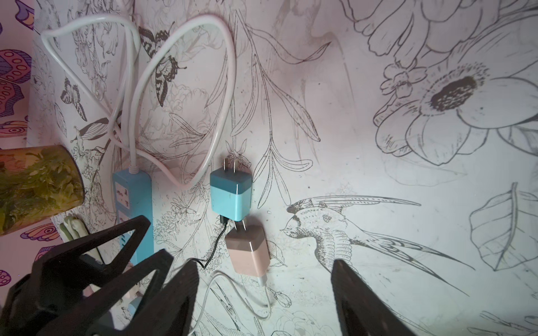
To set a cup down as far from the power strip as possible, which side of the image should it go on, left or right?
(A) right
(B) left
(A)
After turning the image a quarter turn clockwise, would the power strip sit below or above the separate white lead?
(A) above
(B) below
(A)
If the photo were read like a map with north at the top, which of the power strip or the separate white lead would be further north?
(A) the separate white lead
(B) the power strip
(B)
